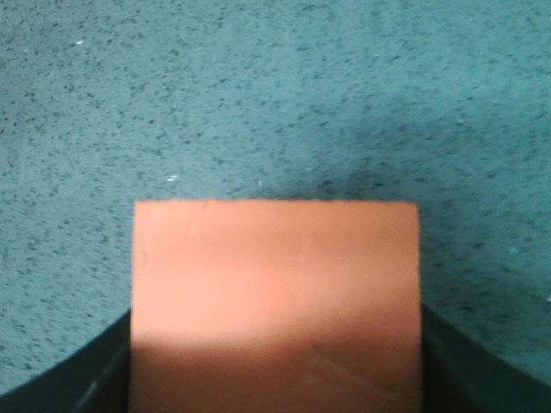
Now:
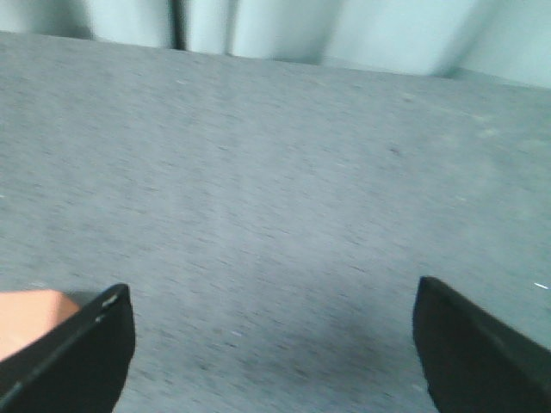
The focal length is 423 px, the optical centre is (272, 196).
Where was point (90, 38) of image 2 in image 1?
out of view
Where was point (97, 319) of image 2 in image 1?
on the gripper
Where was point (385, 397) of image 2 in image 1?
out of view
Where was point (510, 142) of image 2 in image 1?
out of view
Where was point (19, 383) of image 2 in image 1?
on the gripper
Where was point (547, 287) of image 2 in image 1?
out of view
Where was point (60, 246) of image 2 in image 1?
[204, 115]
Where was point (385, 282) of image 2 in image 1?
out of view
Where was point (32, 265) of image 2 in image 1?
[170, 146]
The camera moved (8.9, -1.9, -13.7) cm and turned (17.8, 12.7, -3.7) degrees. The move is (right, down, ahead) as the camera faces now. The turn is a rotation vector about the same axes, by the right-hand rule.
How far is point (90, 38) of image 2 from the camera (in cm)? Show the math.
In image 1: out of view, so can't triangulate
Depth ≈ 47.4 cm
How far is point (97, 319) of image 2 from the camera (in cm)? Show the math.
In image 1: it moves with the camera, so can't triangulate
Depth ≈ 8.9 cm
